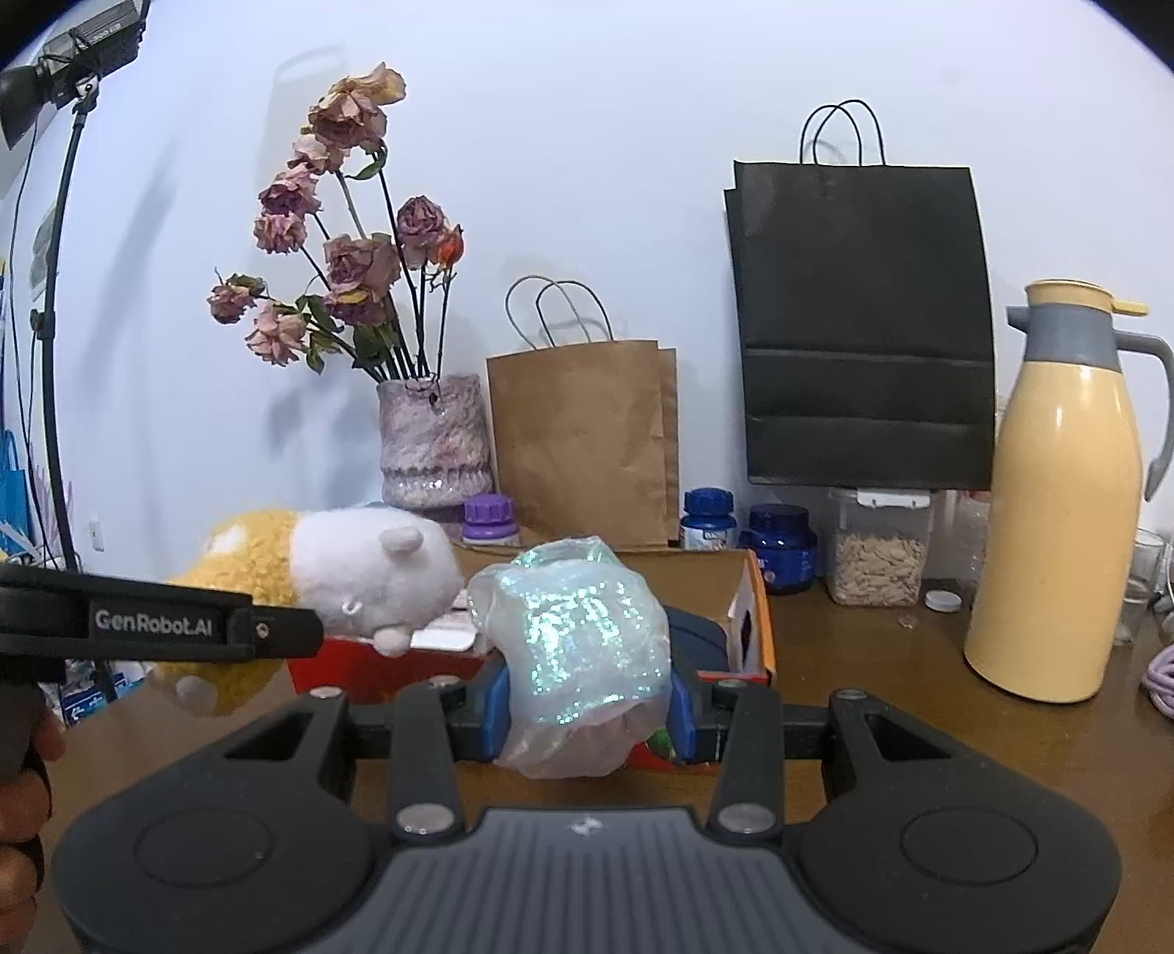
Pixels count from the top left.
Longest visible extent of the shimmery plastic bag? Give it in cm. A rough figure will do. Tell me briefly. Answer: The length of the shimmery plastic bag is about 6 cm.
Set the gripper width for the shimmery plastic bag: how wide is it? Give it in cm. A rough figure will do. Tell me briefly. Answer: The span of the shimmery plastic bag from edge to edge is 4 cm.
